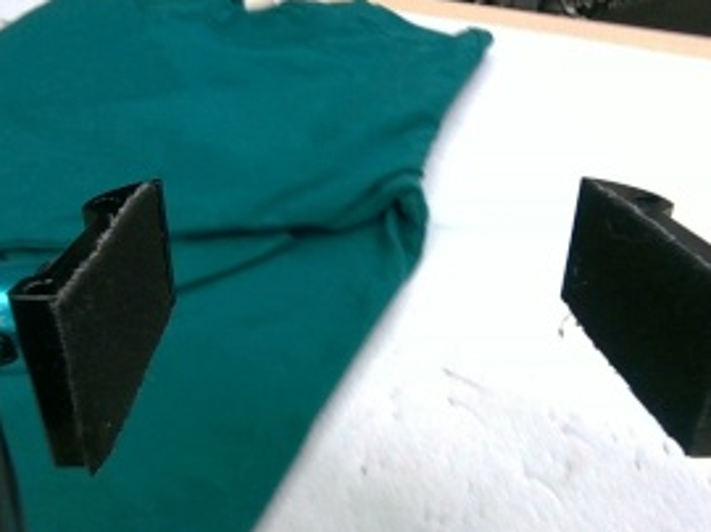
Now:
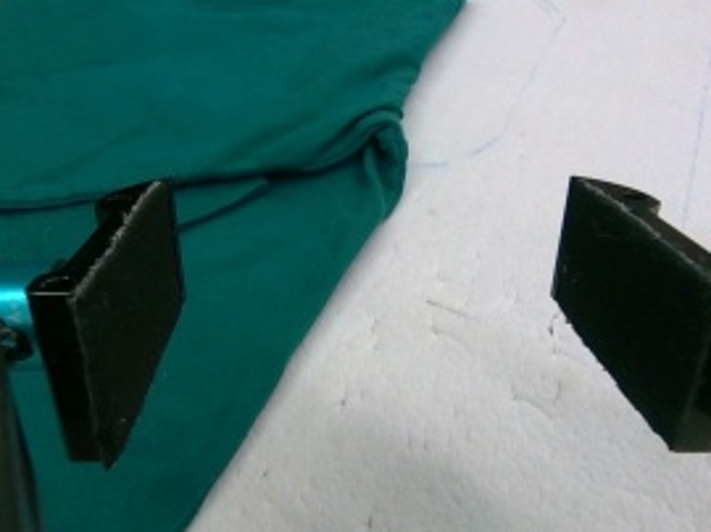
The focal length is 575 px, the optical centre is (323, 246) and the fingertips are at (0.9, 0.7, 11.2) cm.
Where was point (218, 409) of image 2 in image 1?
[245, 472]
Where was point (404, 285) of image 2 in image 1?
[422, 353]
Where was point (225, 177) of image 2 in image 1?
[250, 230]
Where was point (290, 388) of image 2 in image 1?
[313, 453]
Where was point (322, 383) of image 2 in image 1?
[344, 450]
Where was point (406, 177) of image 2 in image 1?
[426, 240]
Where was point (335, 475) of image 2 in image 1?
out of view
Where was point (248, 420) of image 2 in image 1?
[273, 482]
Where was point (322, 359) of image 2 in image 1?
[344, 425]
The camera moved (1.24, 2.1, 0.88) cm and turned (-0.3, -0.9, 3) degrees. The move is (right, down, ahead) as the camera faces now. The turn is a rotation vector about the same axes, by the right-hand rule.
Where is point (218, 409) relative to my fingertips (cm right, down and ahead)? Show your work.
Match in image 1: (245, 472)
Lens distortion: small
Corrected for the turn = (245, 472) rotated by (0.3, 0.9, -3) degrees = (266, 472)
Disparity in y = 472 − 409 = 63 px
Pixels from centre = 472 − 246 = 226 px
Depth = (focal length × move down − pixels from centre × move ahead) ÷ disparity = (575 × 2.1 − 226 × 0.88) ÷ 63 = (1207.5 − 198.88) ÷ 63 = 1008.62 ÷ 63 = 16.0 cm
Right of the camera = (x − centre x) × depth ÷ focal length = (218 − 323) × 16.0 ÷ 575 = -2.9 cm
Down from the camera = (y − centre y) × depth ÷ focal length = (409 − 246) × 16.0 ÷ 575 = 4.5 cm
Offset = (right, down, depth) − fingertips = (-2.9, 4.5, 16.0) − (0.9, 0.7, 11.2) = (-3.8, 3.8, 4.8) cm
Is that point where the fingertips would close? no
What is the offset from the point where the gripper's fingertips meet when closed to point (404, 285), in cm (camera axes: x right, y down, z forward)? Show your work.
Match in image 1: (422, 353)
Lens distortion: small
Corrected for the turn = (422, 353) rotated by (0.3, 0.9, -3) degrees = (437, 345)
Disparity in y = 345 − 285 = 60 px
Pixels from centre = 345 − 246 = 99 px
Depth = (focal length × move down − pixels from centre × move ahead) ÷ disparity = (575 × 2.1 − 99 × 0.88) ÷ 60 = (1207.5 − 87.12) ÷ 60 = 1120.38 ÷ 60 = 18.7 cm
Right of the camera = (x − centre x) × depth ÷ focal length = (404 − 323) × 18.7 ÷ 575 = 2.6 cm
Down from the camera = (y − centre y) × depth ÷ focal length = (285 − 246) × 18.7 ÷ 575 = 1.3 cm
Offset = (right, down, depth) − fingertips = (2.6, 1.3, 18.7) − (0.9, 0.7, 11.2) = (1.7, 0.6, 7.5) cm
Is that point where the fingertips would close? no
